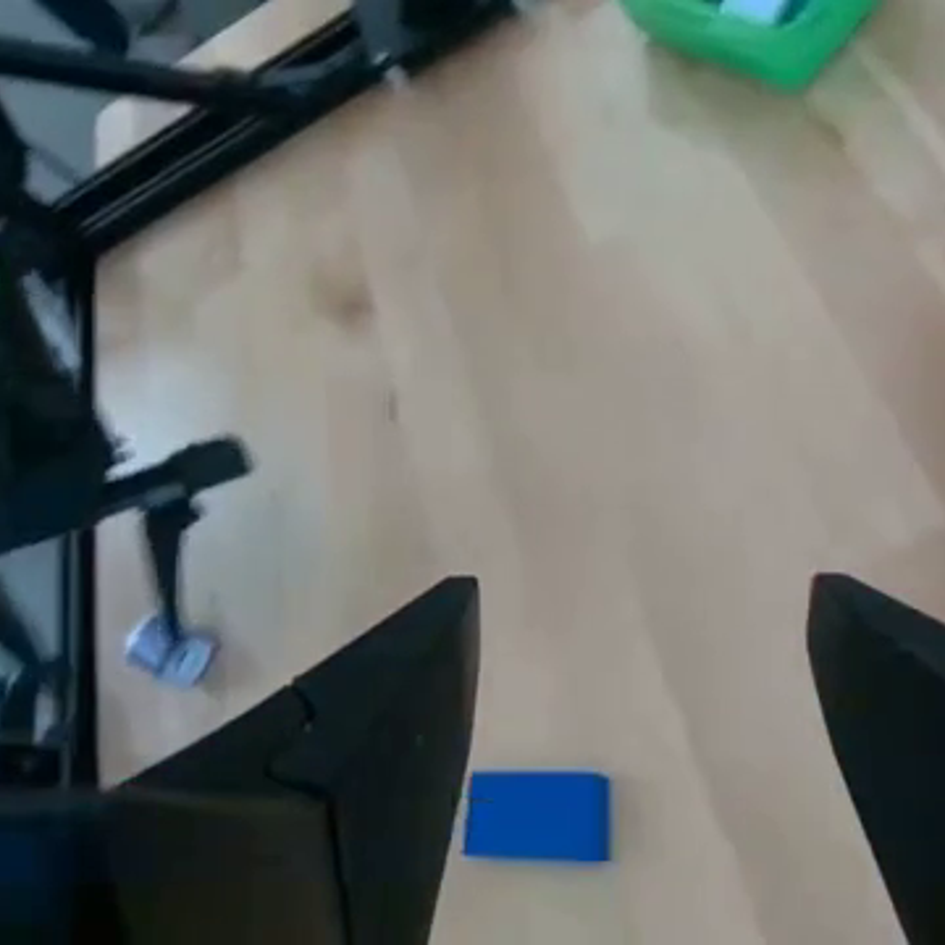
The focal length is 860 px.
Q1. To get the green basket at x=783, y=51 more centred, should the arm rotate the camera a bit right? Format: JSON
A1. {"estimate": "yes"}

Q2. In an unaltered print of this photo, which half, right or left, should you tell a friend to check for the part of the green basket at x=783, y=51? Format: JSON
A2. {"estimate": "right"}

